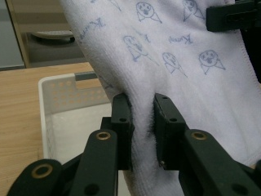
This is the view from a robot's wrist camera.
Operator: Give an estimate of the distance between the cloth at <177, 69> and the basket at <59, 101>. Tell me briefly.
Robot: Going straight from the cloth at <177, 69> to the basket at <59, 101> covers 26.7 centimetres.
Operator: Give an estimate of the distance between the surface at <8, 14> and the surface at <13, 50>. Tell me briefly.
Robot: Going straight from the surface at <8, 14> to the surface at <13, 50> covers 24.6 centimetres.
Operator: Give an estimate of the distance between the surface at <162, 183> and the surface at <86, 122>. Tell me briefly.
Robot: Going straight from the surface at <162, 183> to the surface at <86, 122> covers 28.4 centimetres.
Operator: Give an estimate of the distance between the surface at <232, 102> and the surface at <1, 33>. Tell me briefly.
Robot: Going straight from the surface at <232, 102> to the surface at <1, 33> covers 140.3 centimetres.
